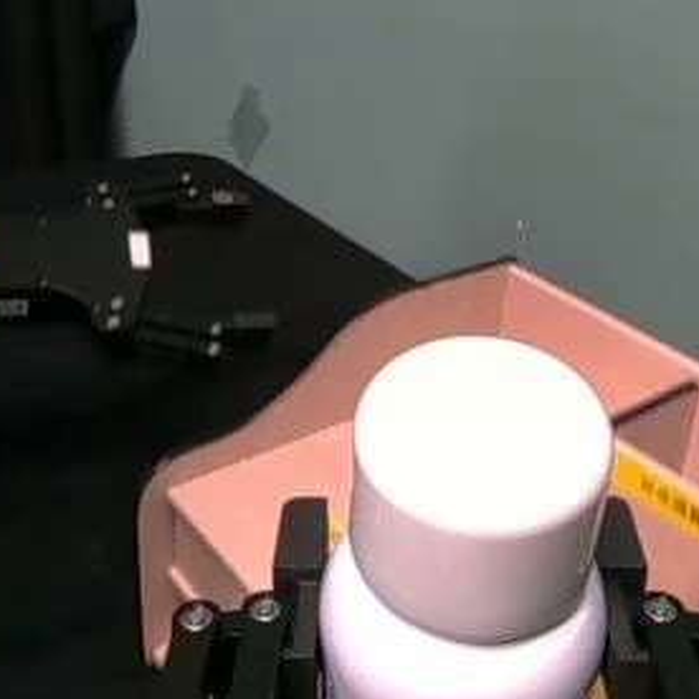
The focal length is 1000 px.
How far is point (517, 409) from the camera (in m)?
0.132
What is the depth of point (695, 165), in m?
0.544
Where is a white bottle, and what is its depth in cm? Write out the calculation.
Pixel: (462, 606)
Edges: (344, 542), (594, 553)
Span in the image = √((594 - 344)² + (553 - 542)²) = 250 px
Real span ≈ 3.3 cm
Depth = focal length · real span / span in the image = 1000 · 3.3 / 250 = 13.2 cm
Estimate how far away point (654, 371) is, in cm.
39.9
